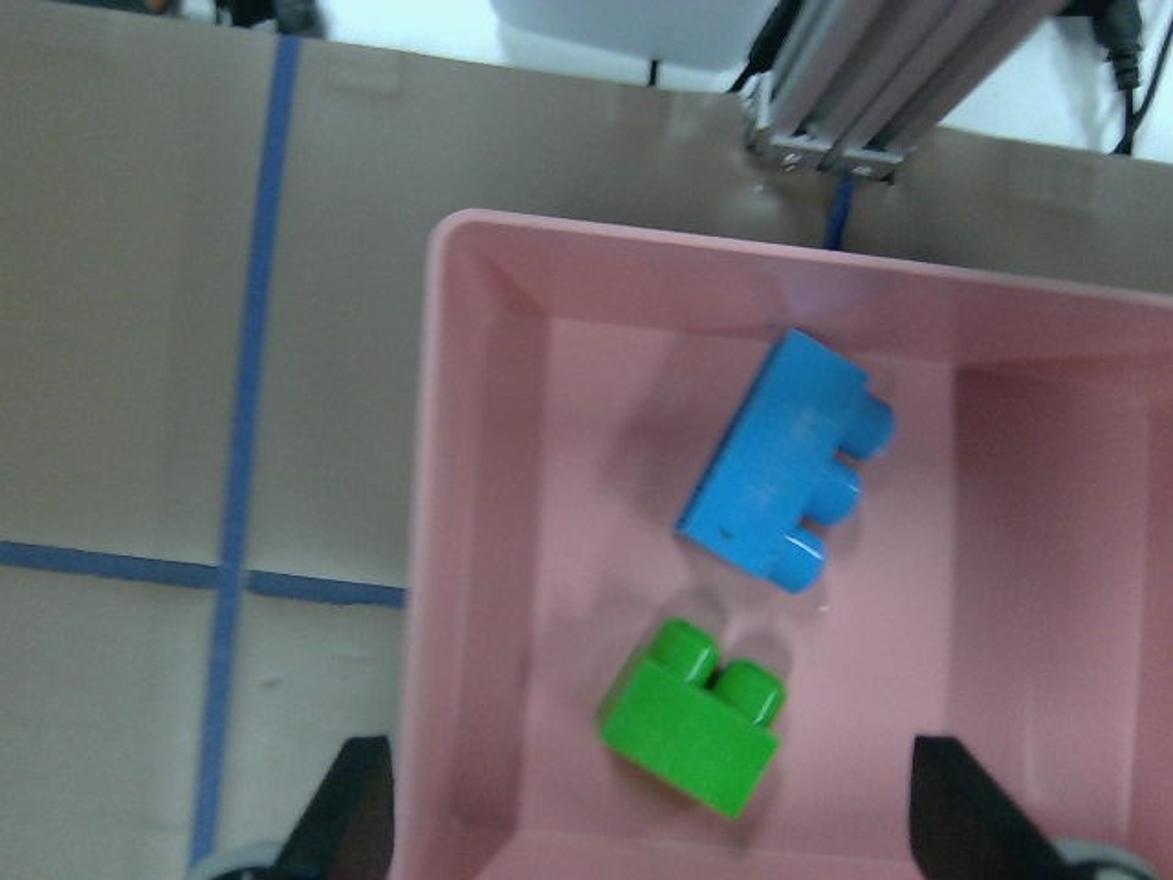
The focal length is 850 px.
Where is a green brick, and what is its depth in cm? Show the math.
Position in the image: (682, 719)
Opposite edges: (624, 670), (770, 758)
Size in pixels = √((770 − 624)² + (758 − 670)²) = 170 px
Actual size ≈ 7.1 cm
Distance = focal length × actual size / size in pixels = 850 × 7.1 / 170 = 35.5 cm
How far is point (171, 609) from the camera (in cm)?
37.7
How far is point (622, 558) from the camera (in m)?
0.385
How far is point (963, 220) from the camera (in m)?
0.400
